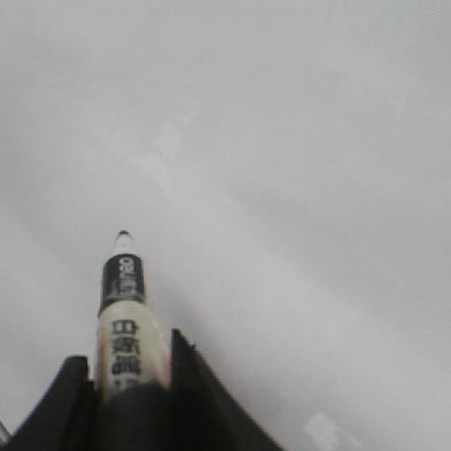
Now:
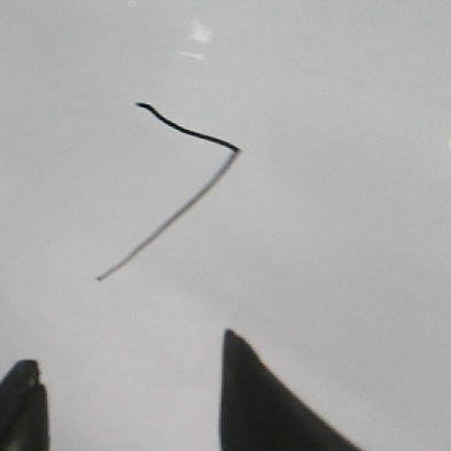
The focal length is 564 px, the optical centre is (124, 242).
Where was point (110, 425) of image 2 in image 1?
out of view
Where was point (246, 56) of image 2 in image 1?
[360, 205]
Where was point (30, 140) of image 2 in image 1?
[84, 231]
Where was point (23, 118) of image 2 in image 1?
[77, 204]
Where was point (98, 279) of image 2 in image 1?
hidden
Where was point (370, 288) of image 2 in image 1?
out of view
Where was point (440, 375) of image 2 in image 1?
out of view
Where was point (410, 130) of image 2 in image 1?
out of view
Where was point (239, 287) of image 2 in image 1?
out of view
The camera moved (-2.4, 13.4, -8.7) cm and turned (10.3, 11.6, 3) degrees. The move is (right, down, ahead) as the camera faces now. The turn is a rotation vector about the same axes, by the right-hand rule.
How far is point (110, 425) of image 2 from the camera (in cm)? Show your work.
In image 1: out of view, so can't triangulate
Estimated depth ≈ 39.6 cm
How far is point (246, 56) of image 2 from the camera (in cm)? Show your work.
In image 1: (360, 205)
Lens distortion: small
Corrected for the turn = (360, 205) rotated by (-10.3, -11.6, -3) degrees = (235, 297)
Parallax in y = 297 − 56 = 241 px
Pixels from centre = 297 − 242 = 55 px
Depth = (focal length × move down − pixels from centre × move ahead) ÷ parallax = (564 × 13.4 − 55 × (-8.7)) ÷ 241 = (7557.6 − (-478.5)) ÷ 241 = 8036.1 ÷ 241 = 33.3 cm
